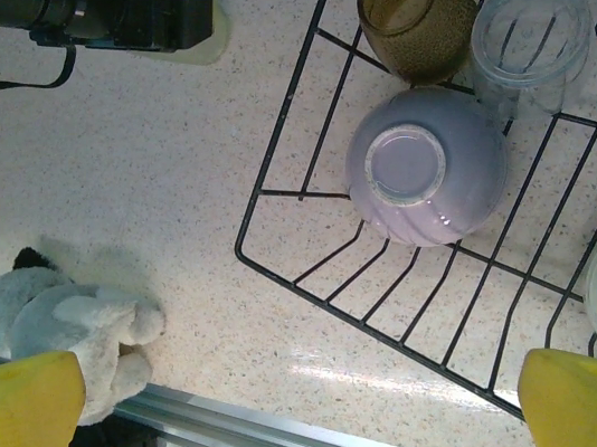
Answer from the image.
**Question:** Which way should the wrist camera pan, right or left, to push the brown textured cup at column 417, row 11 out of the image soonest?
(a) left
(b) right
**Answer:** (a) left

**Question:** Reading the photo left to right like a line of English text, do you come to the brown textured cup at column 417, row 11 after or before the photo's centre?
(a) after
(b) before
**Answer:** (a) after

